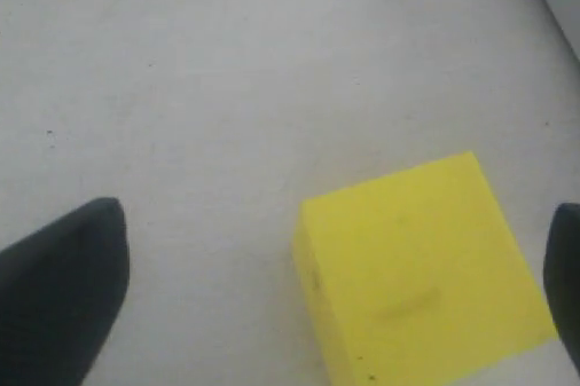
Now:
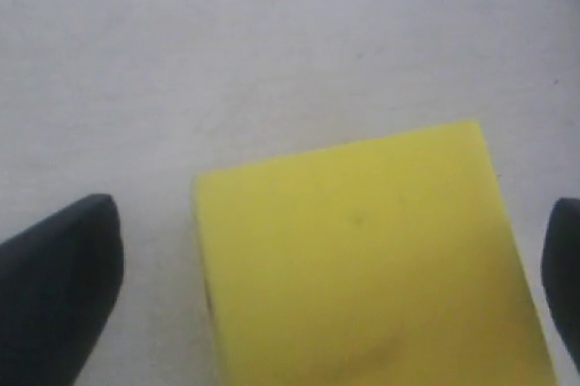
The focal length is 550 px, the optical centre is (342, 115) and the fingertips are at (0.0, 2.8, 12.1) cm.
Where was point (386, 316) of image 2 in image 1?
[427, 276]
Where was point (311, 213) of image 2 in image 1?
[372, 218]
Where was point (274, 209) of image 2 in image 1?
[350, 217]
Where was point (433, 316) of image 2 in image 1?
[458, 274]
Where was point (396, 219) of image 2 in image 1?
[425, 218]
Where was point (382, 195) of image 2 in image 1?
[414, 204]
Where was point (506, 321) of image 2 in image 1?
[507, 276]
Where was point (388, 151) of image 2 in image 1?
[414, 177]
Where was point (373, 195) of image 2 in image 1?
[409, 204]
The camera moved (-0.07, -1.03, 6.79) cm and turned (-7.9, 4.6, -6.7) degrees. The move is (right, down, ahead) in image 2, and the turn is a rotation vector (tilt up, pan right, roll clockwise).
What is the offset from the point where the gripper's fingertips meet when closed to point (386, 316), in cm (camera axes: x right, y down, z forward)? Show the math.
Same point in image 1: (427, 276)
Lens distortion: small
With the camera's turn undone = (427, 276) rotated by (7.9, -4.6, 6.7) degrees = (366, 201)
Shift in y = 201 - 316 = -115 px
Pixels from centre = 201 - 115 = 86 px
Depth = (focal length × move down - pixels from centre × move ahead) / shift = (550 × (-1.03) - 86 × 6.79) / (-115) = (-566.5 - 583.94) / (-115) = -1150.44 / (-115) = 10.0 cm
Right of the camera = (x - centre x) × depth / focal length = (386 - 342) × 10.0 / 550 = 0.8 cm
Down from the camera = (y - centre y) × depth / focal length = (316 - 115) × 10.0 / 550 = 3.7 cm
Offset = (right, down, depth) - fingertips = (0.8, 3.7, 10.0) - (0.0, 2.8, 12.1) = (0.8, 0.9, -2.1) cm
Is that point where the fingertips would close? yes
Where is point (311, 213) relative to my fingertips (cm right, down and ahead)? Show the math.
Same point in image 1: (372, 218)
Lens distortion: small
With the camera's turn undone = (372, 218) rotated by (7.9, -4.6, 6.7) degrees = (320, 141)
Shift in y = 141 - 213 = -72 px
Pixels from centre = 141 - 115 = 26 px
Depth = (focal length × move down - pixels from centre × move ahead) / shift = (550 × (-1.03) - 26 × 6.79) / (-72) = (-566.5 - 176.54) / (-72) = -743.04 / (-72) = 10.3 cm
Right of the camera = (x - centre x) × depth / focal length = (311 - 342) × 10.3 / 550 = -0.6 cm
Down from the camera = (y - centre y) × depth / focal length = (213 - 115) × 10.3 / 550 = 1.8 cm
Offset = (right, down, depth) - fingertips = (-0.6, 1.8, 10.3) - (0.0, 2.8, 12.1) = (-0.6, -1.0, -1.8) cm
Is that point where the fingertips would close? maybe
